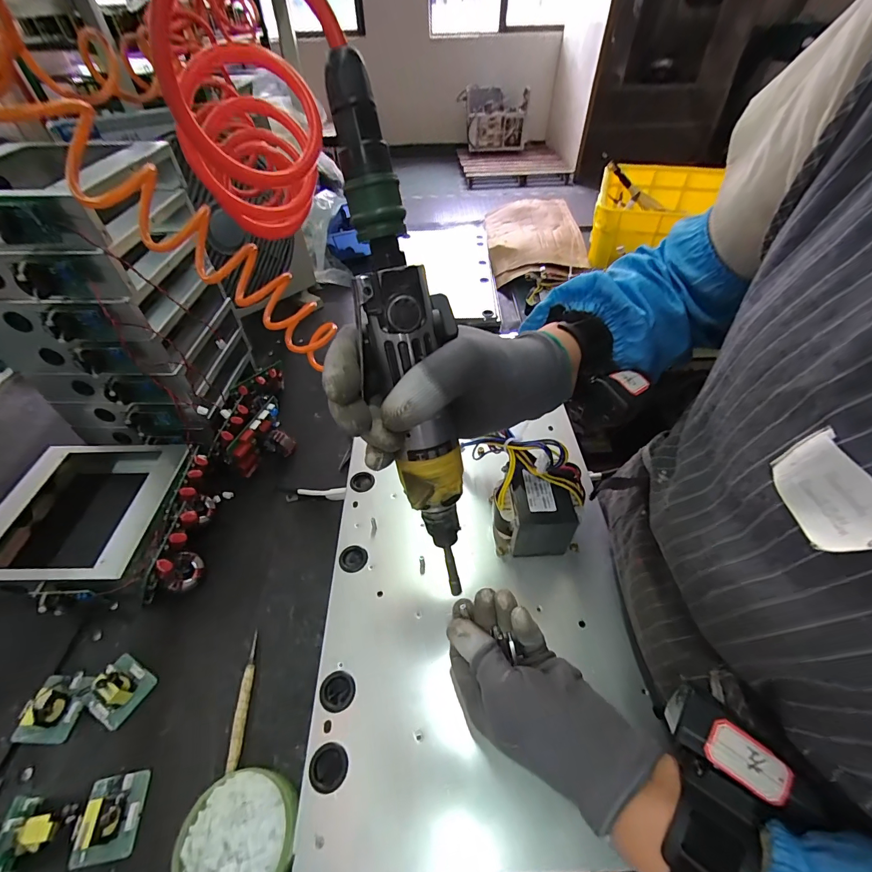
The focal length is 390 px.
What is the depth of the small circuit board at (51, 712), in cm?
44.3
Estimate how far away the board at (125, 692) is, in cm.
45.7
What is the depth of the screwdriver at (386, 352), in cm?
22.7
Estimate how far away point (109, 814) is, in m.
0.368
